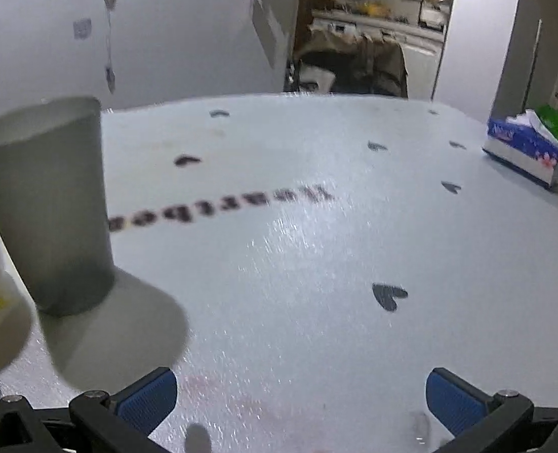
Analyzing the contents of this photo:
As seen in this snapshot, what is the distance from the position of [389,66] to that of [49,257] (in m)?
1.38

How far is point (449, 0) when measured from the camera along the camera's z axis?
6.021 ft

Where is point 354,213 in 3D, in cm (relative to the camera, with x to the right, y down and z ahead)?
(6.4, -1.2, 31.7)

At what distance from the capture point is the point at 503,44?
4.704 feet

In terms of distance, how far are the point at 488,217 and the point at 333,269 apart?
0.20m

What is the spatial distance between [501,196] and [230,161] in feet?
1.01

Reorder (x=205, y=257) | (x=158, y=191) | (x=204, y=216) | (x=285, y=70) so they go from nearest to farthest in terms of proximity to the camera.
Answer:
1. (x=205, y=257)
2. (x=204, y=216)
3. (x=158, y=191)
4. (x=285, y=70)

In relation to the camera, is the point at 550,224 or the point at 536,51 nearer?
the point at 550,224

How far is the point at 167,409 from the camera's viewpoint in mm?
121

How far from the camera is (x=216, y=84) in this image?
116.7 cm

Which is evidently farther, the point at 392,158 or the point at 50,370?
the point at 392,158

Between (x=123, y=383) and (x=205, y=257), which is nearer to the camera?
(x=123, y=383)

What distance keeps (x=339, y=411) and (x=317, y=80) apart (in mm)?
1238

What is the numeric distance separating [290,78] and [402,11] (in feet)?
6.50

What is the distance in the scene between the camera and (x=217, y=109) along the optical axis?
0.55m

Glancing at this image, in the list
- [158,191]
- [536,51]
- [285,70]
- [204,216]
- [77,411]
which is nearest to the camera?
[77,411]

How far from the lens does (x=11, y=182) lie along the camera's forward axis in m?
0.15

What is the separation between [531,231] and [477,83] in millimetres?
1681

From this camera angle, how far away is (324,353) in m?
0.19

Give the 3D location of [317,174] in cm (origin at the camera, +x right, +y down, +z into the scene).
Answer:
(3.8, -5.2, 37.4)

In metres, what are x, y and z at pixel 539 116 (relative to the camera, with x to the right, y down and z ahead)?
(1.379, -0.661, 1.646)

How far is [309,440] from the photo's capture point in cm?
14.8

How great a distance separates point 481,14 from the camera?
4.931 ft
